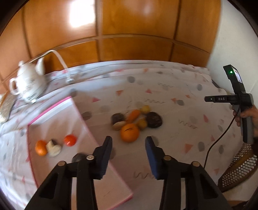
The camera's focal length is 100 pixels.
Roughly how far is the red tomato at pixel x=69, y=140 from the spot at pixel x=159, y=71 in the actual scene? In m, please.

Measured in 3D, the distance from the red tomato at pixel x=69, y=140 to the spot at pixel x=159, y=71 is 0.419 meters.

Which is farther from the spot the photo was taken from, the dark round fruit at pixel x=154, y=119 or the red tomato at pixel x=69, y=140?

Comparing the dark round fruit at pixel x=154, y=119 with the red tomato at pixel x=69, y=140, the object at greater depth is the dark round fruit.

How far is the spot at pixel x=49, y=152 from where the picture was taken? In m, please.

The depth of the spot at pixel x=49, y=152 is 0.155 meters.

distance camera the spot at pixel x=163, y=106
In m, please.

The spot at pixel x=163, y=106 sits 0.301 meters from the camera.

